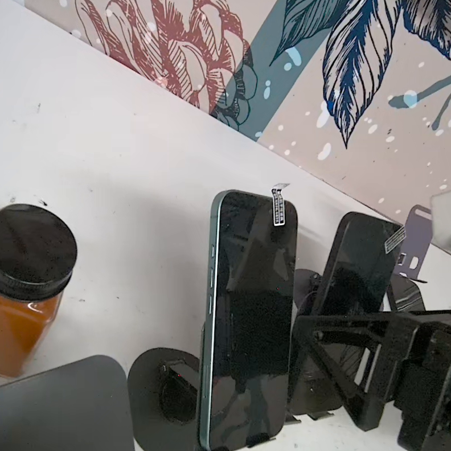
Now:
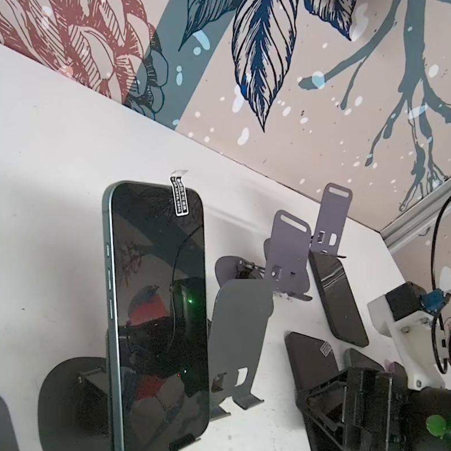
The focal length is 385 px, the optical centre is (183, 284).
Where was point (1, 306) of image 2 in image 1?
[100, 293]
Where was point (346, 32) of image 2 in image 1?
[446, 52]
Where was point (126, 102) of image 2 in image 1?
[213, 113]
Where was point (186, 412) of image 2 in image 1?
[260, 413]
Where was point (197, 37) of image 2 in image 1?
[290, 54]
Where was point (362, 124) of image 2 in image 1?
out of view
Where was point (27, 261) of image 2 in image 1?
[122, 255]
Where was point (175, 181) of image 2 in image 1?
[276, 193]
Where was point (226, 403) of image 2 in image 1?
[298, 411]
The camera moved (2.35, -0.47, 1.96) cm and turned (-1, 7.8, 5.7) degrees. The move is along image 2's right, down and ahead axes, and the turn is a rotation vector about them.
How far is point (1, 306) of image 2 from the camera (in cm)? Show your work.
Same point in image 1: (100, 293)
Lens distortion: small
Corrected for the turn = (100, 293) rotated by (1, -7.8, -5.7) degrees = (44, 298)
Disparity in x = 44 − 1 = 43 px
Pixels from centre = 44 − 183 = -139 px
Depth = (focal length × move right − pixels from centre × move ahead) ÷ disparity = (385 × 2.35 − (-139) × 1.96) ÷ 43 = (904.75 − (-272.44)) ÷ 43 = 1177.19 ÷ 43 = 27.4 cm
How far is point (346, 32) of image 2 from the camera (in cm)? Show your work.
Same point in image 1: (446, 52)
Lens distortion: small, but non-square pixels can throw off triangulation
Depth by eye ≈ 54.0 cm
